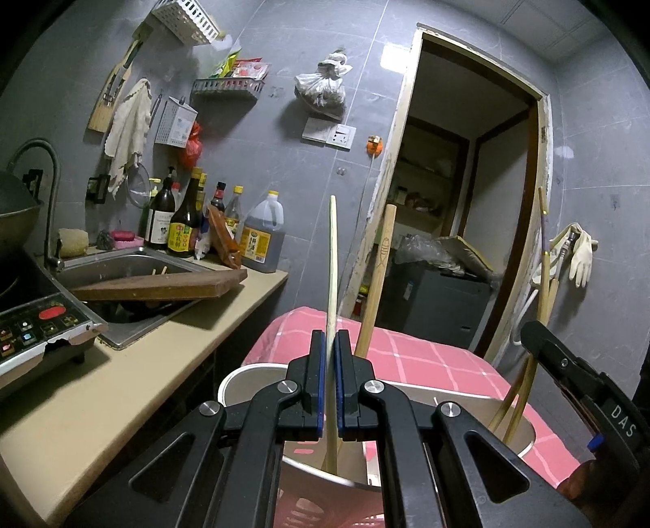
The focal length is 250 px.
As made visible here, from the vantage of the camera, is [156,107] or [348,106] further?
[348,106]

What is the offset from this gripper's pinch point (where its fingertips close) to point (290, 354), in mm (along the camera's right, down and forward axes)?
(-53, 84, 223)

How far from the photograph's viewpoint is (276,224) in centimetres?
74.5

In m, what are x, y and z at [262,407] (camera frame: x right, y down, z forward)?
(-0.020, 0.041, 0.068)

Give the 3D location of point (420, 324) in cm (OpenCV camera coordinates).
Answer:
(49.0, 26.4, 122.2)

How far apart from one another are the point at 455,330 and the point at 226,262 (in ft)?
3.933

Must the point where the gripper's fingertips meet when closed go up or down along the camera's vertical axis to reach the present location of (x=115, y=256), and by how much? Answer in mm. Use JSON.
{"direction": "up", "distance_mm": 81}

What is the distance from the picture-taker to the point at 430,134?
6.126 ft

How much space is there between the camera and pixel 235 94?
669 mm

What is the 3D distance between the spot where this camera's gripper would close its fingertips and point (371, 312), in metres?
0.031

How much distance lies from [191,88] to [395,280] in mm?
1472

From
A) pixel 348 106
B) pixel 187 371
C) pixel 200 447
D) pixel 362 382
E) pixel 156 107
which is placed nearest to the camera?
pixel 200 447

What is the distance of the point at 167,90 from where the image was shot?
517 mm

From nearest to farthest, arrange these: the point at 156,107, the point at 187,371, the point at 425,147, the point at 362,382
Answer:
the point at 362,382
the point at 187,371
the point at 156,107
the point at 425,147

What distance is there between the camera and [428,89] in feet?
4.450

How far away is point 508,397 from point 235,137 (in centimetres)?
97.4

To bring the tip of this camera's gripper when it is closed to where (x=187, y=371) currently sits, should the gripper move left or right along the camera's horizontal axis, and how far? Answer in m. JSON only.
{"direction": "left", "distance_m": 0.167}

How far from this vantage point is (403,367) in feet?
1.242

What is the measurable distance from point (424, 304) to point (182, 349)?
1.158m

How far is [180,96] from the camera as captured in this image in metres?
0.591

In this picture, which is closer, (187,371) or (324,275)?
(187,371)

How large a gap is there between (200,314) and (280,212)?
0.452m

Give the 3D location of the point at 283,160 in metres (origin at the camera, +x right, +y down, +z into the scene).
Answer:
(-0.145, -0.385, 0.772)

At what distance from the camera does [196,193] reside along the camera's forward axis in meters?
0.638

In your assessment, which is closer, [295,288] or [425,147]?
[295,288]

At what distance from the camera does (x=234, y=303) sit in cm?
46.8

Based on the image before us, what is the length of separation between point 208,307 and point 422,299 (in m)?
1.055
